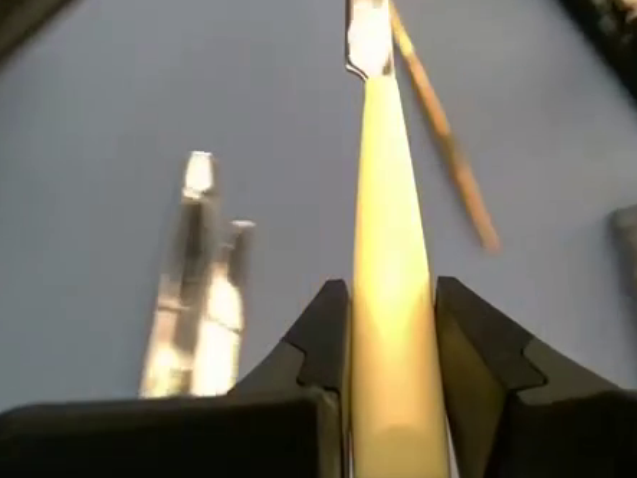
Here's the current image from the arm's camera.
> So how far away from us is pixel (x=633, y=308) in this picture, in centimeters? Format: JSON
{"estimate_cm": 39.4}
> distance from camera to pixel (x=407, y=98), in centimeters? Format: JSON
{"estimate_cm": 29.9}
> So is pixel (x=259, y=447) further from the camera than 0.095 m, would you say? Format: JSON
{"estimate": false}
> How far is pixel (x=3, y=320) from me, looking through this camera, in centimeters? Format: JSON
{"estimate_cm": 17.5}
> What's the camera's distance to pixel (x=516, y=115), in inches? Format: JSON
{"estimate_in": 14.2}
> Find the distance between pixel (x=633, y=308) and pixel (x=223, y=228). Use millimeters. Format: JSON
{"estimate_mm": 368}
